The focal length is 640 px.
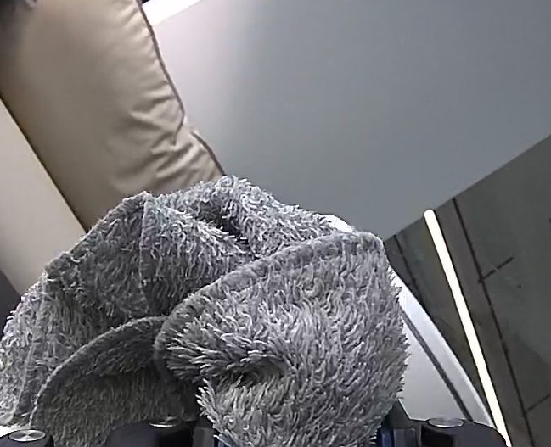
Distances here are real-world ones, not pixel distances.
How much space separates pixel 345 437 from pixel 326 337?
0.018 metres

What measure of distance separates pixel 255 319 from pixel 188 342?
0.013m

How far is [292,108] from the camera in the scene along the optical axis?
2080 mm

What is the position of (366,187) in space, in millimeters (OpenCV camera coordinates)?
(333, -135, 2325)

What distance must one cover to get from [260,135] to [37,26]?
104.1cm

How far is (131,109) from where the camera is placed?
3.920 feet

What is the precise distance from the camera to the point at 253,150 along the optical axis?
208.1cm

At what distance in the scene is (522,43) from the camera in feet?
7.749

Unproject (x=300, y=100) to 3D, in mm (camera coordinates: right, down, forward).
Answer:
(79, -407, 2081)

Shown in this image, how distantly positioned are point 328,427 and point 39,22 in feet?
3.898

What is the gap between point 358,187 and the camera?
7.579ft

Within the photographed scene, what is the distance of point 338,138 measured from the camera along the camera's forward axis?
2.197 m

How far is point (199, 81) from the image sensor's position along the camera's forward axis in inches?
75.54

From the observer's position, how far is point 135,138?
3.971 feet
